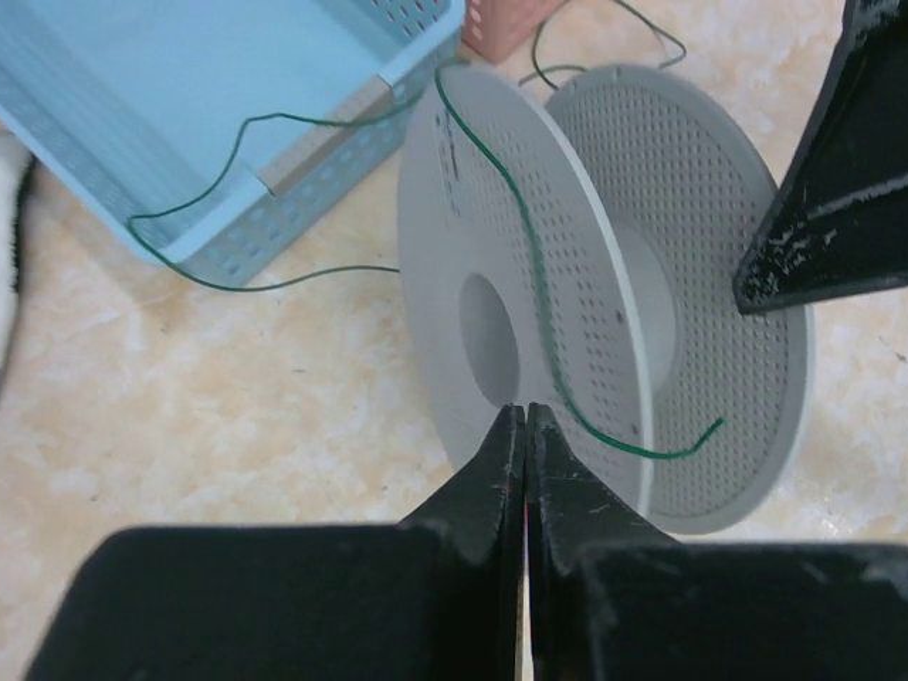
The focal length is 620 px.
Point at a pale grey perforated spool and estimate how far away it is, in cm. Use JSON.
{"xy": [678, 173], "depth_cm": 21.6}
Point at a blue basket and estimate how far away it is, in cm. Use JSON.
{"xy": [122, 81], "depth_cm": 39.0}
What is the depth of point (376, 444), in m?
0.35
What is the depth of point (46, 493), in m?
0.34
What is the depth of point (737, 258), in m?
0.20
